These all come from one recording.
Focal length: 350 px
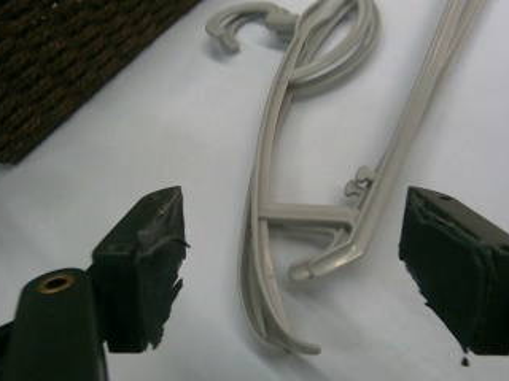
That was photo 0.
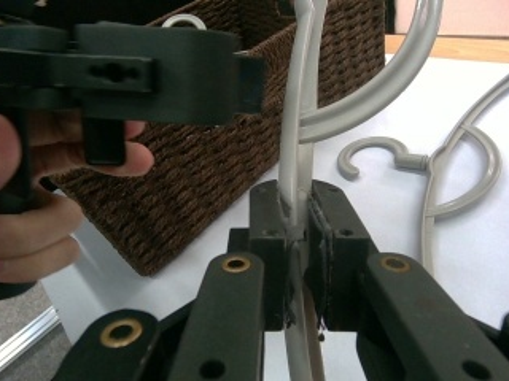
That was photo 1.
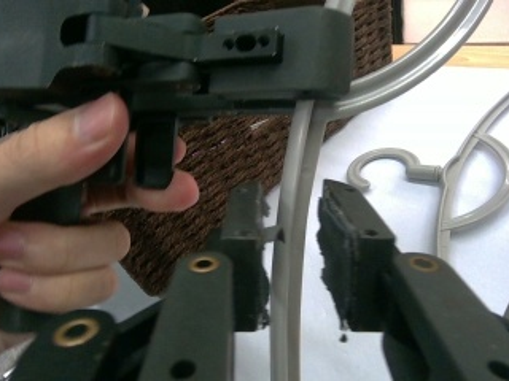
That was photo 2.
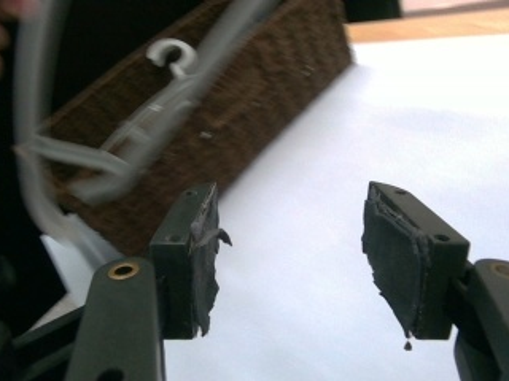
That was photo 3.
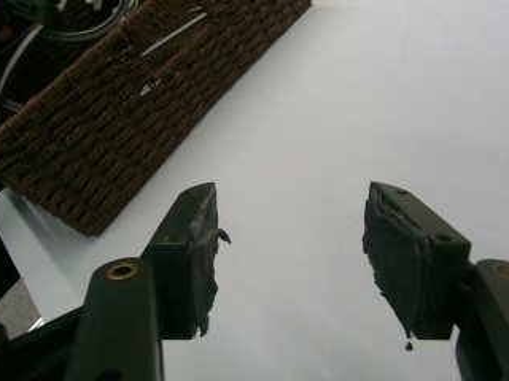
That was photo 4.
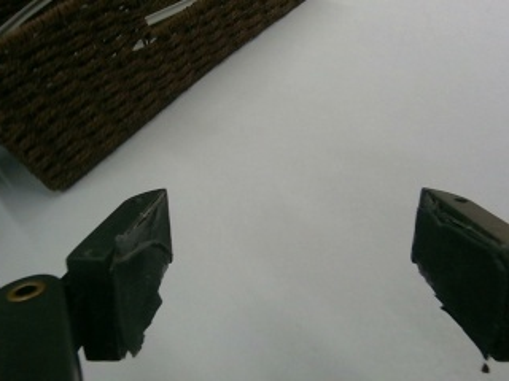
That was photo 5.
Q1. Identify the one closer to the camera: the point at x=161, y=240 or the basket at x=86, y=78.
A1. point at x=161, y=240

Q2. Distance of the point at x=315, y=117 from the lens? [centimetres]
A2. 29.4

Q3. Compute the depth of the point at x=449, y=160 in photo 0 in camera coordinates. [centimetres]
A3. 19.8

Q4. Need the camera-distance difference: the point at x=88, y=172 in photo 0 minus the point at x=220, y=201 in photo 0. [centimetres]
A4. 4.0

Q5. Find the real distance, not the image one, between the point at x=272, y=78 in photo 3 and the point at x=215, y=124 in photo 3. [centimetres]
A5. 8.7

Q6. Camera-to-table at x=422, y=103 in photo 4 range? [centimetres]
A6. 25.8

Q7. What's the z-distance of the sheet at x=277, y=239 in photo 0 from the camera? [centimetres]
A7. 20.1

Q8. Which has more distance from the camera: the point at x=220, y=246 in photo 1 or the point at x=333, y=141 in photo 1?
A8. point at x=333, y=141 in photo 1

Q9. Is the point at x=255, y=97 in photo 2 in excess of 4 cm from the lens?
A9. yep

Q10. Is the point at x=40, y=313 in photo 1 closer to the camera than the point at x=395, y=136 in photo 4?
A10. nope

